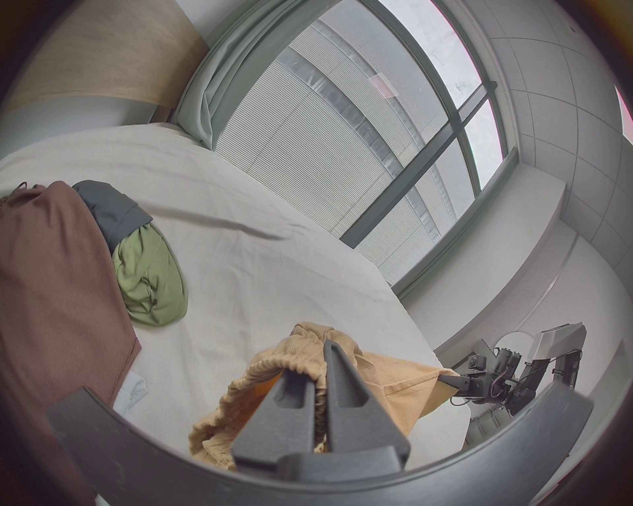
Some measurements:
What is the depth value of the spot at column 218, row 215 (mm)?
403mm
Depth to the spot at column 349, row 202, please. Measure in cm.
136.1cm
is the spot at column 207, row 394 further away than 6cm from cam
Yes
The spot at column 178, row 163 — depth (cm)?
43.5cm
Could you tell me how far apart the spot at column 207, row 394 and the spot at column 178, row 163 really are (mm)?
643mm
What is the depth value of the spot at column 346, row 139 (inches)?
41.3in
